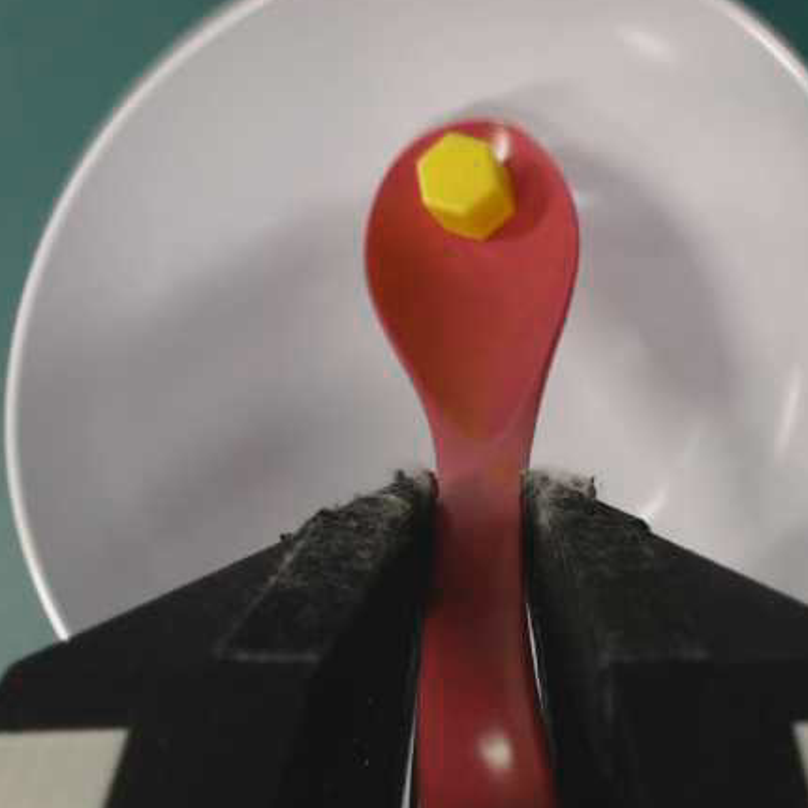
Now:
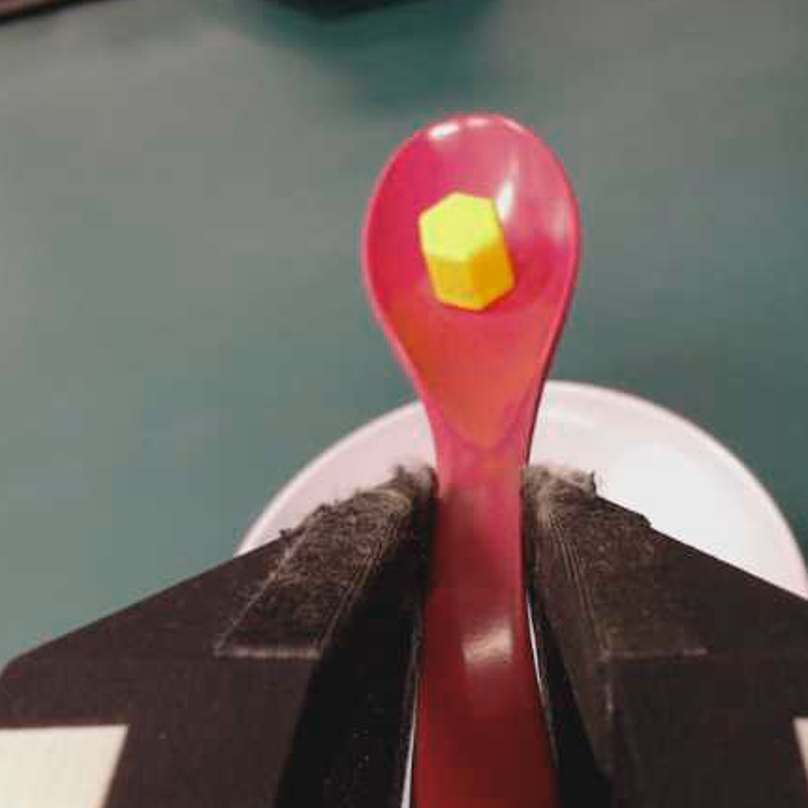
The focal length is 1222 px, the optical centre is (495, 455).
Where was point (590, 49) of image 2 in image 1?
out of view
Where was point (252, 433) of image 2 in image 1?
[55, 65]
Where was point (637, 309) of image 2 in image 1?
out of view
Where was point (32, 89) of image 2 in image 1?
out of view
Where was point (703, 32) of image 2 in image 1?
out of view
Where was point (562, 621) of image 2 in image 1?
on the gripper
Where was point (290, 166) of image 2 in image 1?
out of view
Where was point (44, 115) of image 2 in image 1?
out of view
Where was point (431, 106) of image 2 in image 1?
out of view
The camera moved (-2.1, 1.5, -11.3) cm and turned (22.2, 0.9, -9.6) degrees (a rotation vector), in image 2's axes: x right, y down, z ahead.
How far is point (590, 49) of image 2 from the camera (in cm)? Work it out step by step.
Match in image 1: out of view, so can't triangulate
Depth by eye ≈ 52.1 cm
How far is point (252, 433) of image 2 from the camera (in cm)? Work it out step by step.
Match in image 1: (55, 65)
Lens distortion: small
Corrected for the turn = (55, 65) rotated by (-22.2, -0.9, 9.6) degrees = (87, 483)
Disparity in x = 87 - 252 = -165 px
Pixels from centre = 87 - 495 = -408 px
Depth = (focal length · move right - pixels from centre · move ahead) / disparity = (1222 · (-2.1) - (-408) · (-11.3)) / (-165) = (-2566.2 - 4610.4) / (-165) = -7176.6 / (-165) = 43.5 cm
